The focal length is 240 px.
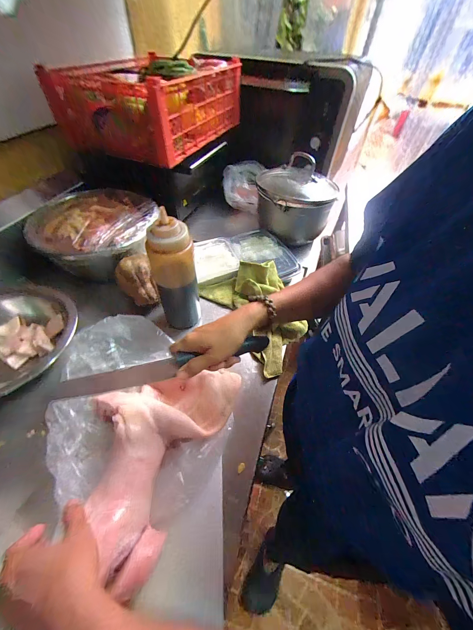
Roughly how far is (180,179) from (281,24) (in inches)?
46.34

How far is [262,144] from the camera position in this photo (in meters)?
0.879

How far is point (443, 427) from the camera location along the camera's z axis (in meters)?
0.146

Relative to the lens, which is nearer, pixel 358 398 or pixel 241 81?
pixel 358 398

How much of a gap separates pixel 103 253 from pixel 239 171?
55.5cm

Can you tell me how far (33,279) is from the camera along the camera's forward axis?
567 millimetres

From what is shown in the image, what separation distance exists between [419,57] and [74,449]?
138.2cm

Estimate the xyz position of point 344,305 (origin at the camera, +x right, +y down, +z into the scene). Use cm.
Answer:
(11.0, -0.9, 24.5)

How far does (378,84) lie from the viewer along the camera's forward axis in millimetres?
873

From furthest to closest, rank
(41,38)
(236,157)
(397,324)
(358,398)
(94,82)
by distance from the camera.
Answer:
(236,157), (41,38), (94,82), (358,398), (397,324)

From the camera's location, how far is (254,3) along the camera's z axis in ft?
3.709

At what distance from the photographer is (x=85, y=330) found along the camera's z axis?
1.363 feet

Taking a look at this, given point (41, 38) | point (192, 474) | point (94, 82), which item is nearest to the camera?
point (192, 474)

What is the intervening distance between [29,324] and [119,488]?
40.3cm

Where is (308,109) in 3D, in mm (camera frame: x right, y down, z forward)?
(228, -655, 763)

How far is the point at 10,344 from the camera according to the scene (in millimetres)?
455

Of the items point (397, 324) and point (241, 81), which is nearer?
point (397, 324)

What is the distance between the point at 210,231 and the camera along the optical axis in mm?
797

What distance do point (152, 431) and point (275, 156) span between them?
3.406 ft

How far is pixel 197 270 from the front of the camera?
1.917ft

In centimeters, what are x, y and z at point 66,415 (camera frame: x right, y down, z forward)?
(-25.8, 15.2, 36.2)

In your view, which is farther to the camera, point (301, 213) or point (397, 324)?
point (301, 213)

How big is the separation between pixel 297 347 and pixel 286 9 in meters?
1.725
